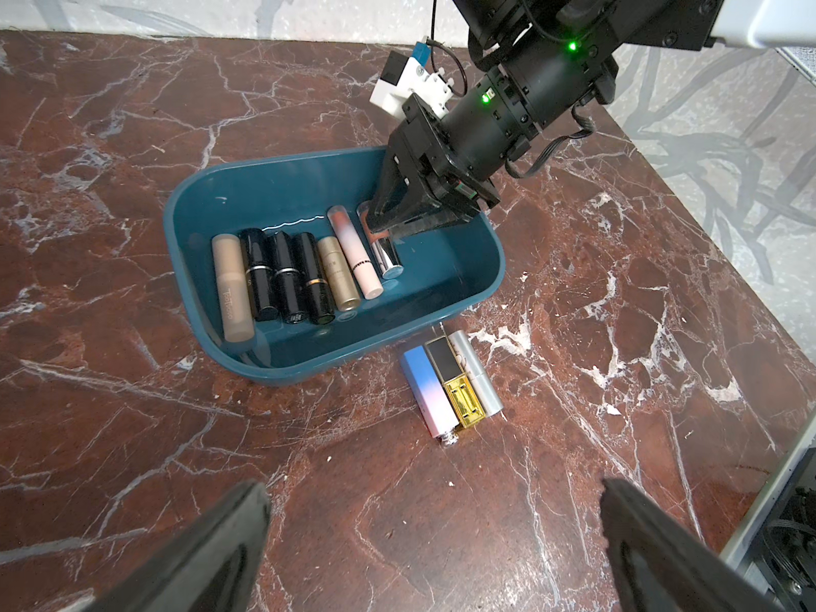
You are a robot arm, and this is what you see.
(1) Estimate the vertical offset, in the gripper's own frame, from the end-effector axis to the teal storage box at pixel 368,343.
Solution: 4.0 centimetres down
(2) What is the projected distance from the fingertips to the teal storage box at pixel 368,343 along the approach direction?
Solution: 13.5 centimetres
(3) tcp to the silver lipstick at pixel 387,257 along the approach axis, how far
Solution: 24.6 centimetres
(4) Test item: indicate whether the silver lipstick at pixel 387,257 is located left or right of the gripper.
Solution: left
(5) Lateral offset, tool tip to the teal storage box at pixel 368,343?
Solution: 4.2 centimetres left
